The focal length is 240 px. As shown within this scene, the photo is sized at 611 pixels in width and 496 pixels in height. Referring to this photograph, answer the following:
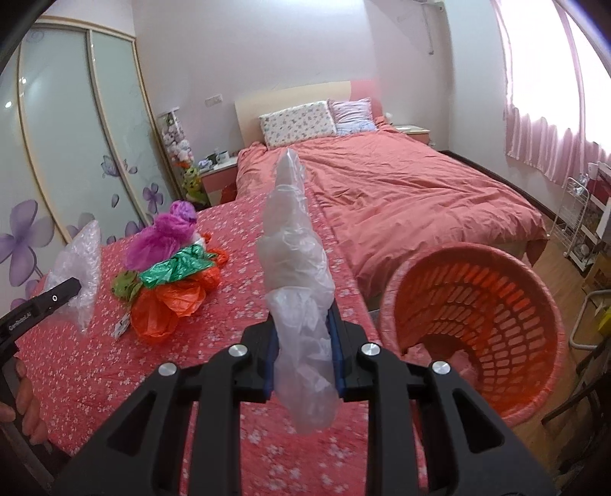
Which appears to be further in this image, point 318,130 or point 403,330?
point 318,130

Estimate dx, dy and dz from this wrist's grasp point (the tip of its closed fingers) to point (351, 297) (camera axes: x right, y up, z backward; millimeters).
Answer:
(53, -19, -135)

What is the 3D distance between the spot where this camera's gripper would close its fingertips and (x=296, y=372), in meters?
0.058

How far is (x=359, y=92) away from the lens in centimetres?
198.6

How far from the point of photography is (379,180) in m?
1.121

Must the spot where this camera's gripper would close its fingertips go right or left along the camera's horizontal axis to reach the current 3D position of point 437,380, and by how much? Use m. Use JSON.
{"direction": "right", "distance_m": 0.041}

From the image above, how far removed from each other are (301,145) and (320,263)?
2003 mm

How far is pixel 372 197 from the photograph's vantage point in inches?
37.87

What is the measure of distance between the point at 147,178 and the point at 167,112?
0.714m

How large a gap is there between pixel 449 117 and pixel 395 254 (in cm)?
289.1

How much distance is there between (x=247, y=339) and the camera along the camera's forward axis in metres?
0.084

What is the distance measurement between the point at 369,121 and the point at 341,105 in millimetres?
323

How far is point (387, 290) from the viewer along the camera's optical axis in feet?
0.895

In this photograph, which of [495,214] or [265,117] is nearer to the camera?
[495,214]

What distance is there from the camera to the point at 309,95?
6.372ft

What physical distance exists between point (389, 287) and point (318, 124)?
2.073 meters

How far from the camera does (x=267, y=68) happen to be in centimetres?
178.4

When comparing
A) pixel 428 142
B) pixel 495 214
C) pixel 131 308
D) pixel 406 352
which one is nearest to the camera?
pixel 131 308

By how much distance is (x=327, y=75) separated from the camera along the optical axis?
6.275 feet

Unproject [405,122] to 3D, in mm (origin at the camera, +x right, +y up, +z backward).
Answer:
(1203, 1520, -2310)

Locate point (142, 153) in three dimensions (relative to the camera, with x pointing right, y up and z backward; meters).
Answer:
(-1.462, 0.869, -1.624)

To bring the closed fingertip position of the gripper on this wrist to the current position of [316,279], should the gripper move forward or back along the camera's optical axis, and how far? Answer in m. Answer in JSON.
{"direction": "back", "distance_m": 0.027}

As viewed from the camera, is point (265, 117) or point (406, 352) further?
point (265, 117)

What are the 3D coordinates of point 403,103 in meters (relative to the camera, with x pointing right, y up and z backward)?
(1.152, 1.703, -2.175)

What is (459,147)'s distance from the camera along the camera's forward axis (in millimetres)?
2320

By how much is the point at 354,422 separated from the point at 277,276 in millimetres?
153

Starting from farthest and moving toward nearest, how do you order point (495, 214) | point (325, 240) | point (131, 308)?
point (495, 214)
point (325, 240)
point (131, 308)
